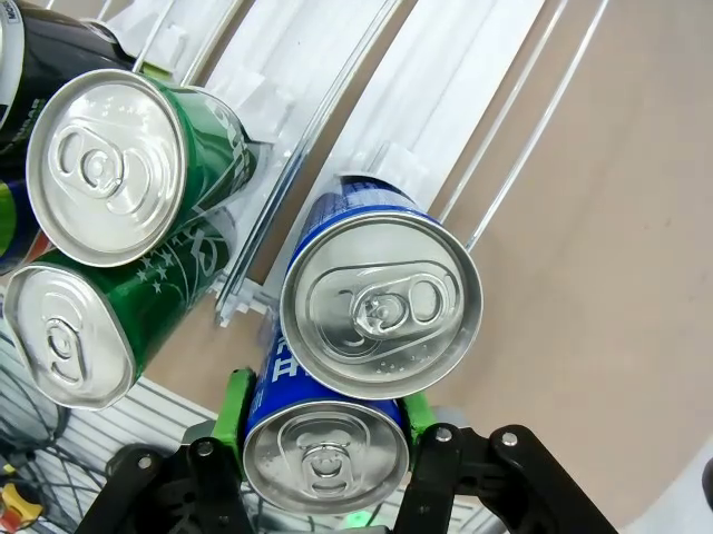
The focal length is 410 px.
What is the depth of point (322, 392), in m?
0.102
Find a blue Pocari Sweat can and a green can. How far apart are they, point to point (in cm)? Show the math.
Blue Pocari Sweat can: at (382, 299), depth ≈ 9.8 cm
Green can: at (135, 155), depth ≈ 8.2 cm
Difference across the image ≈ 6.7 cm
Depth difference = 9.8 − 8.2 = 1.6 cm
Straight-line distance = √(difference across the image² + depth difference²) = √(6.7² + 1.6²) = 6.9 cm
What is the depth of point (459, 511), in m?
0.515
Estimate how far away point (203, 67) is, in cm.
19.1
